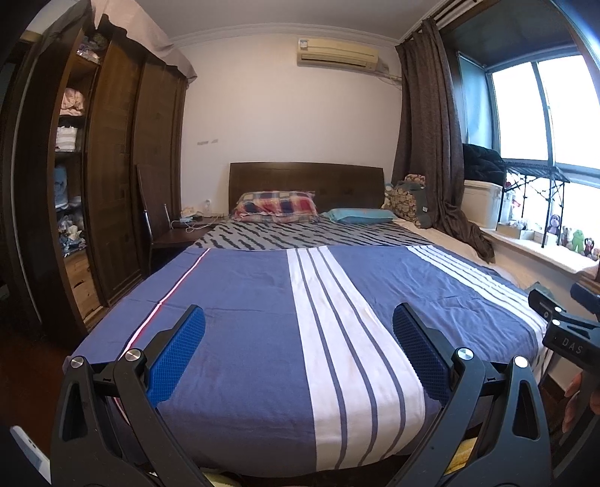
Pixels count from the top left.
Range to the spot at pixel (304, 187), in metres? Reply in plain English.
The distance between the lens and the spot at pixel (304, 187) is 2.096 m.
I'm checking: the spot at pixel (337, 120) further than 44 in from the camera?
yes
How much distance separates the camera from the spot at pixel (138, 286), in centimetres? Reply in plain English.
The spot at pixel (138, 286) has a depth from the camera of 63.0 cm.
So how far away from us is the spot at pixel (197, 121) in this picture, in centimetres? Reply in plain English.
Measured from the camera, the spot at pixel (197, 121) is 194.0 cm away.
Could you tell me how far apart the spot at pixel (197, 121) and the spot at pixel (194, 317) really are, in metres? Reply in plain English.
The spot at pixel (197, 121) and the spot at pixel (194, 317) are 2.429 m apart.
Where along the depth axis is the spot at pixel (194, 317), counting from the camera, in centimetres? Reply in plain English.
The spot at pixel (194, 317) lies at roughly 9.7 cm from the camera.
